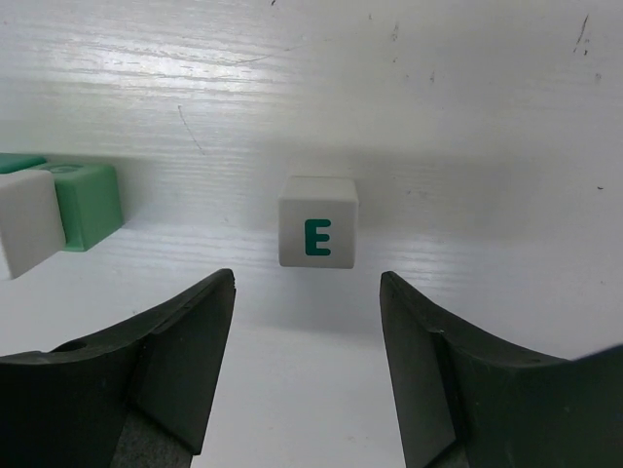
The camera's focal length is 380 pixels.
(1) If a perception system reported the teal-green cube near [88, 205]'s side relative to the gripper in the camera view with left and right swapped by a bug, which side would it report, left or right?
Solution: right
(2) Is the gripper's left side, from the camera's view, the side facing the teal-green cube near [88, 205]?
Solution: yes
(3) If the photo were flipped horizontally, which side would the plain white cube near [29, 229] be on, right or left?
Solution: right
